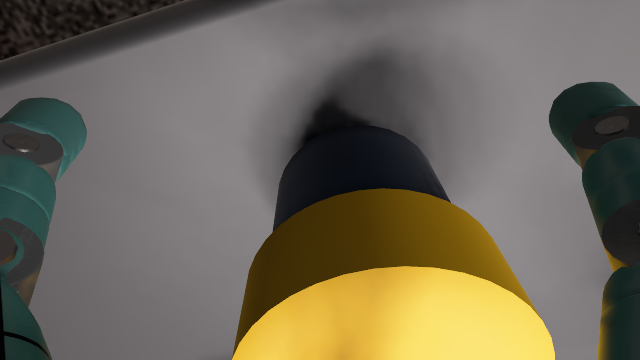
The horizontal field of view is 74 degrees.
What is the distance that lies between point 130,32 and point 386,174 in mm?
166

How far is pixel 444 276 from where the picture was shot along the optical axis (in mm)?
139

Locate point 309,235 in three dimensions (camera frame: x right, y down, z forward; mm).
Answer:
(-4, 22, 167)

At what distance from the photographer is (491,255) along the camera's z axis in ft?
0.531

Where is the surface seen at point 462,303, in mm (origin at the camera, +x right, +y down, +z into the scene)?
(48, 41, 142)

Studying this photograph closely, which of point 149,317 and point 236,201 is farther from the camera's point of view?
point 149,317

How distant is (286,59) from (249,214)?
0.113m

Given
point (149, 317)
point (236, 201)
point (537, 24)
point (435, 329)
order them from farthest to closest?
point (149, 317) → point (236, 201) → point (537, 24) → point (435, 329)

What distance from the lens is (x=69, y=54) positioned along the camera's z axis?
0.247 metres

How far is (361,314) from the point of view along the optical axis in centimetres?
14.2

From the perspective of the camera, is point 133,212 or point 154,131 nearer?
point 154,131

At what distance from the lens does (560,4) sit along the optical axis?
0.774 feet

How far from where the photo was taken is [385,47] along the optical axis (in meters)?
0.246

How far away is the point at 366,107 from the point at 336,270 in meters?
0.144

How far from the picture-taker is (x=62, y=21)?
1.025 metres

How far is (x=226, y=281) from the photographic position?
33.1cm

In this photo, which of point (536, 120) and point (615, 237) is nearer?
point (615, 237)

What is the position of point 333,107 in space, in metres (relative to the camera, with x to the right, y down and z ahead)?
(0.008, -0.045, 0.263)

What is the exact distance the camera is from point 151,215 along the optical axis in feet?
0.984

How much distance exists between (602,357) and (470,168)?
0.237 meters

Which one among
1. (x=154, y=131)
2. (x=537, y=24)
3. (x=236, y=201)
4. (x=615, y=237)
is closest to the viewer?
(x=615, y=237)

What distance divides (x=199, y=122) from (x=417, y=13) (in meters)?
0.145

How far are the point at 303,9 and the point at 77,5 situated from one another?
1.011 metres
